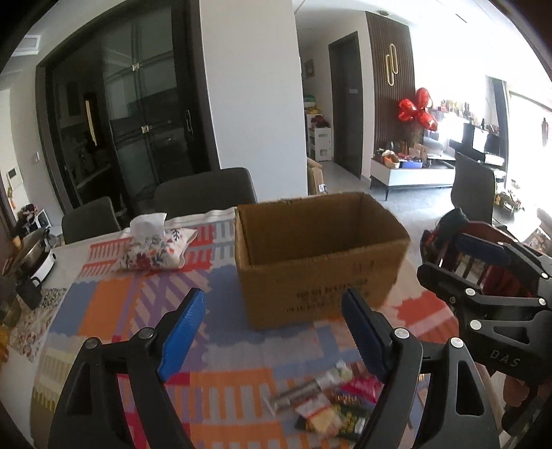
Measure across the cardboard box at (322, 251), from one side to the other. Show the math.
Actual span ≈ 20.3 cm
Opposite edges: (315, 196), (331, 317)
Apparent span = √((331 - 315)² + (317 - 196)²) = 122 px
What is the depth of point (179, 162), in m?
1.38
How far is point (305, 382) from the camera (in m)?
0.24
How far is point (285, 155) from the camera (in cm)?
138.1
